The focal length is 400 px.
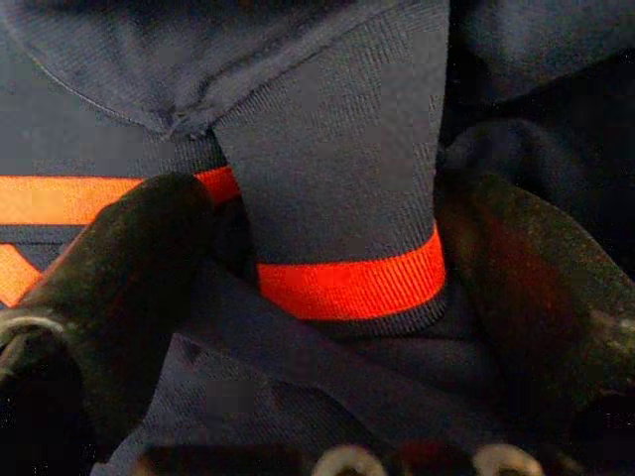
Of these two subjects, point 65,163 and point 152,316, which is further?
point 65,163

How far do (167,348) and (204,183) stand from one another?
0.124ft

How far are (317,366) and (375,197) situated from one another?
0.04m

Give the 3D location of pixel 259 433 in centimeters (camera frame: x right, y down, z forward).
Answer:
(-1.2, 4.2, 8.4)

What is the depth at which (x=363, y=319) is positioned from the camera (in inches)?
3.53

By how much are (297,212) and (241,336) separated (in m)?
0.03

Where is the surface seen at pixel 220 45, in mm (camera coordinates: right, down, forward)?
(-21, -40, 87)

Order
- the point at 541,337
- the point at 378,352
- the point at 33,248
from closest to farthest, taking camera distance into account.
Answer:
the point at 541,337
the point at 378,352
the point at 33,248

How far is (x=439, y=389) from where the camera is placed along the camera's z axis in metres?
0.08

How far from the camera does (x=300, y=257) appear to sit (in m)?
0.10

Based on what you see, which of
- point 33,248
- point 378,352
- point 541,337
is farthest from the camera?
point 33,248

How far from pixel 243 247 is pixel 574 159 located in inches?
3.00

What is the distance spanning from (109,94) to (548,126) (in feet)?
0.34

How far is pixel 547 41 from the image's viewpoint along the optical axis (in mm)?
75

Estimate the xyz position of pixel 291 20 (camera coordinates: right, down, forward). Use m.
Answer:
(-0.005, -0.043, 0.081)

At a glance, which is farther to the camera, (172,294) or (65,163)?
(65,163)

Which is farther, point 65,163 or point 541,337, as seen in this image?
point 65,163

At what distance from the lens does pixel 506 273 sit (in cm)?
7.1

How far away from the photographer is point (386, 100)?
3.07 inches

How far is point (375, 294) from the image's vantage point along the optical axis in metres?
0.09

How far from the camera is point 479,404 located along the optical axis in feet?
0.24

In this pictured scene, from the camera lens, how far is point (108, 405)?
0.06m

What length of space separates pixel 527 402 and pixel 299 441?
43 mm
